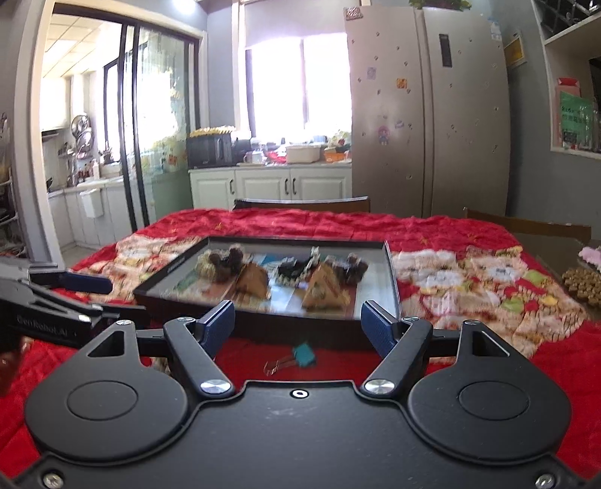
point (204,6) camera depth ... 6 feet
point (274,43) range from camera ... 7 feet
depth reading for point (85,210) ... 8 feet
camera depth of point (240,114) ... 8 feet
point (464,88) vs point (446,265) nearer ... point (446,265)
